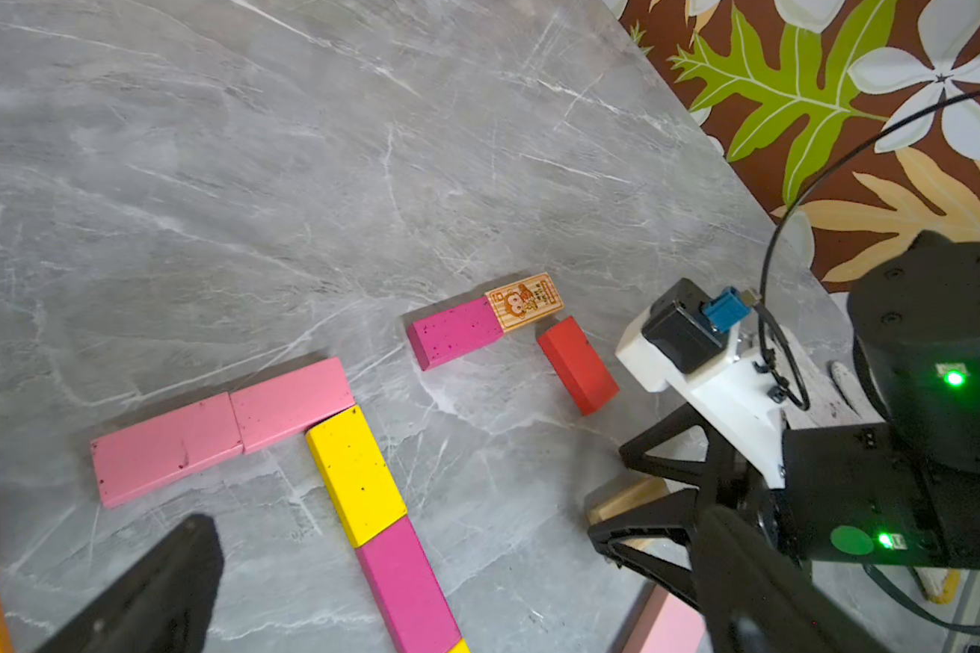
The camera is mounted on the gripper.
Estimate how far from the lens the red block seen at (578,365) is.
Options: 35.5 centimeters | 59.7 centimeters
35.5 centimeters
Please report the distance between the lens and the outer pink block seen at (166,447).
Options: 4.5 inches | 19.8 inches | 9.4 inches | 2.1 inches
9.4 inches
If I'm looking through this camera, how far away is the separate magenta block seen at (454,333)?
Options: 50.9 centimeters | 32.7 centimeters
32.7 centimeters
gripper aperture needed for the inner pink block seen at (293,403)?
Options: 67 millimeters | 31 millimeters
31 millimeters
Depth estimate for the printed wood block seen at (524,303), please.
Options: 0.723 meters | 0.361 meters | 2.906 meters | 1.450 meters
0.361 meters
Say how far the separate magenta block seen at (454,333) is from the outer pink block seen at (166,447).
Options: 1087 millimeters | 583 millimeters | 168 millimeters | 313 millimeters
168 millimeters
